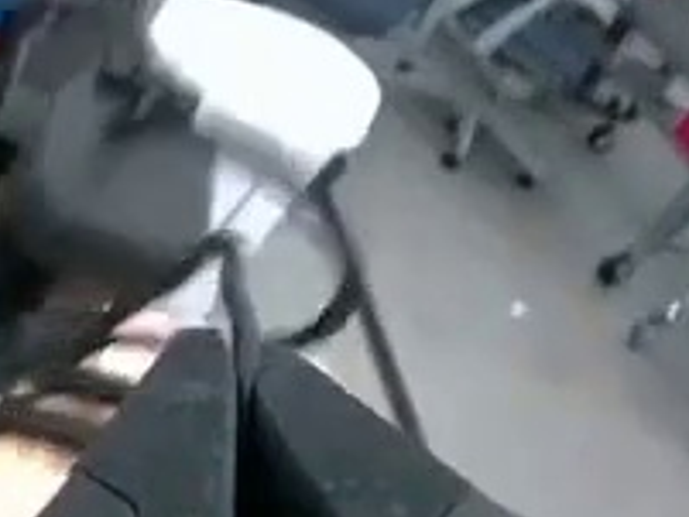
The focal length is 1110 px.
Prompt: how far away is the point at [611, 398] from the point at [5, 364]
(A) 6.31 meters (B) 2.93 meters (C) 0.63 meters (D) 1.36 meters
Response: B

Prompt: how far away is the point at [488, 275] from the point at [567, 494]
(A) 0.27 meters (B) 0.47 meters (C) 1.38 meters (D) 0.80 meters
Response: D

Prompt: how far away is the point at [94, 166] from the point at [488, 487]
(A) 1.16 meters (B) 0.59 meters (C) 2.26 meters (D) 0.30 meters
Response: C

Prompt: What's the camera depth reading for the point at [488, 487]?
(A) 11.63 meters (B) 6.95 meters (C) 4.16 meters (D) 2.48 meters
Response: D

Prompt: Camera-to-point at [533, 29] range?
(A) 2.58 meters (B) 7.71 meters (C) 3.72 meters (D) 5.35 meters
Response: C

